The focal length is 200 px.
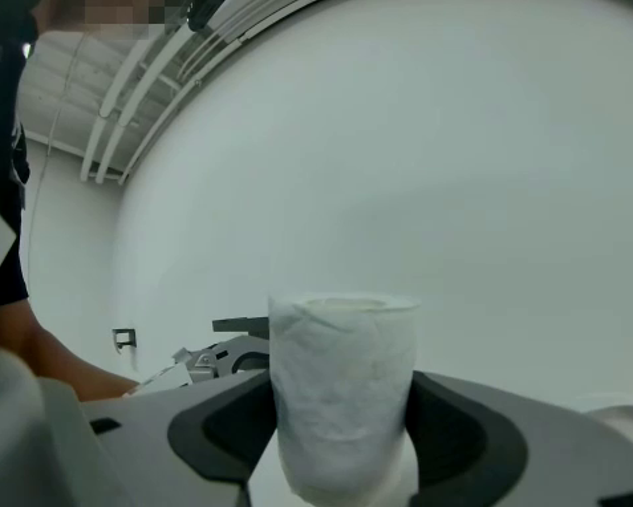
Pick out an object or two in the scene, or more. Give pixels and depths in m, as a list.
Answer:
- roll [343,370]: 0.071 m

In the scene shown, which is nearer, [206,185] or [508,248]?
[508,248]

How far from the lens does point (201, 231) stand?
576mm

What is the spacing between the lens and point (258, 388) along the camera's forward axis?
0.268 ft

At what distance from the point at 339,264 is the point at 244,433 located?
279 millimetres

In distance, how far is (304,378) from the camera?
76 millimetres

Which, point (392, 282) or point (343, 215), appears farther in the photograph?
point (343, 215)

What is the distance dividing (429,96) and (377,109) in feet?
0.355

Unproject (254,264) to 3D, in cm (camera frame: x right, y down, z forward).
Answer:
(-13.6, 2.3, 43.0)

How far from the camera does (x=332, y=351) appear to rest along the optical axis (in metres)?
0.072

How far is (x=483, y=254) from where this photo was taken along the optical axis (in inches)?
8.72

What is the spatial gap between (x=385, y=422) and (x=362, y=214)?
0.297 meters

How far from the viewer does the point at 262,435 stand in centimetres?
7.8

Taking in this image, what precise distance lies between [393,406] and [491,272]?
248 mm

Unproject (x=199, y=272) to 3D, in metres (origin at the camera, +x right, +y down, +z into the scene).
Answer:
(-0.336, 0.050, 0.539)

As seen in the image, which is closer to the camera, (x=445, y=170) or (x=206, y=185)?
(x=445, y=170)

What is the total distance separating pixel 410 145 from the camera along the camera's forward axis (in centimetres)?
30.9

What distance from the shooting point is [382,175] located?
0.324m
